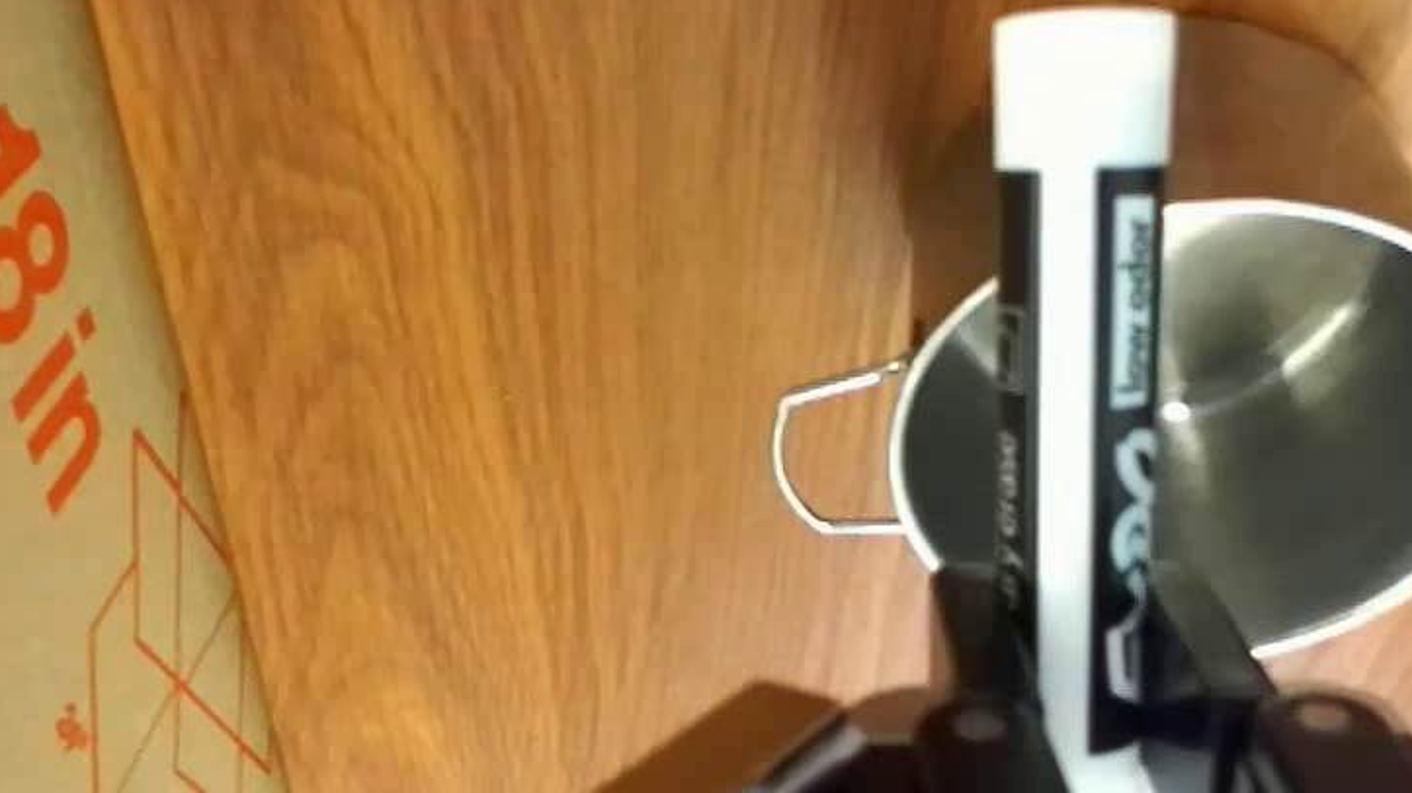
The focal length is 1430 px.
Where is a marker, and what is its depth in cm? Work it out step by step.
Pixel: (1082, 59)
Edge pixels: (1000, 424), (1155, 424)
Size in pixels = 1155 - 1000 = 155 px
Physical size ≈ 1.6 cm
Depth = focal length × physical size / size in pixels = 1430 × 1.6 / 155 = 14.8 cm
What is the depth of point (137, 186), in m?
0.300
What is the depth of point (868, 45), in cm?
25.8
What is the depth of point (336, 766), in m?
0.436
